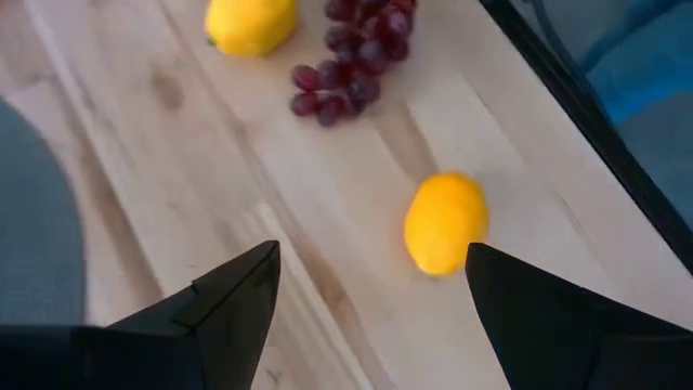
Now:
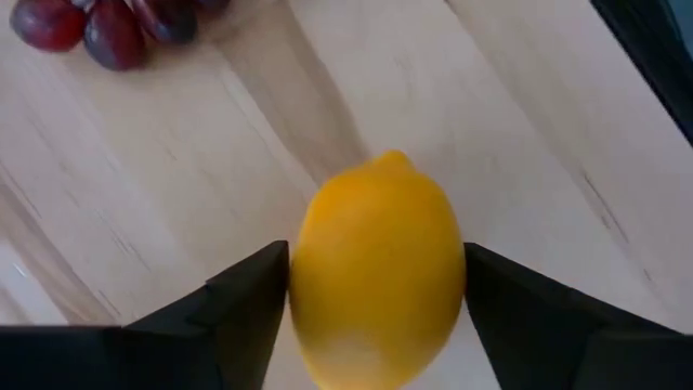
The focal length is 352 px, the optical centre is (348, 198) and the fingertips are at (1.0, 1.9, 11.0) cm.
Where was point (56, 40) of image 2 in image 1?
[304, 112]
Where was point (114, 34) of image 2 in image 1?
[331, 112]
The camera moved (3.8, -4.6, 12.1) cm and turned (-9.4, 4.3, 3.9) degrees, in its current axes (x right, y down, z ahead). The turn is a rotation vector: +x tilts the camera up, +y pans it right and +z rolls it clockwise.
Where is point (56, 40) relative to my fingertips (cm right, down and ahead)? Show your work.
Same point in image 1: (304, 112)
Lens distortion: small
Corrected for the turn = (304, 112) rotated by (9.4, -4.3, -3.9) degrees = (265, 50)
Parallax in x = 265 - 56 = 209 px
Pixels from centre = 265 - 348 = -83 px
Depth = (focal length * move right - pixels from centre * move ahead) / parallax = (352 * 3.8 - (-83) * 12.1) / 209 = (1337.6 - (-1004.3)) / 209 = 2341.9 / 209 = 11.2 cm
Right of the camera = (x - centre x) * depth / focal length = (56 - 348) * 11.2 / 352 = -9.3 cm
Down from the camera = (y - centre y) * depth / focal length = (40 - 198) * 11.2 / 352 = -5.0 cm
From the fingertips = (right, down, depth) - fingertips = (-9.3, -5.0, 11.2) - (1.0, 1.9, 11.0) = (-10.3, -6.9, 0.2) cm
Between the fingers? no
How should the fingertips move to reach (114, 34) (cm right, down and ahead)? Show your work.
Same point in image 1: (331, 112)
Lens distortion: small
Corrected for the turn = (331, 112) rotated by (9.4, -4.3, -3.9) degrees = (294, 49)
Parallax in x = 294 - 114 = 180 px
Pixels from centre = 294 - 348 = -54 px
Depth = (focal length * move right - pixels from centre * move ahead) / parallax = (352 * 3.8 - (-54) * 12.1) / 180 = (1337.6 - (-653.4)) / 180 = 1991 / 180 = 11.1 cm
Right of the camera = (x - centre x) * depth / focal length = (114 - 348) * 11.1 / 352 = -7.4 cm
Down from the camera = (y - centre y) * depth / focal length = (34 - 198) * 11.1 / 352 = -5.2 cm
From the fingertips = (right, down, depth) - fingertips = (-7.4, -5.2, 11.1) - (1.0, 1.9, 11.0) = (-8.4, -7.1, 0.1) cm
Between the fingers? no
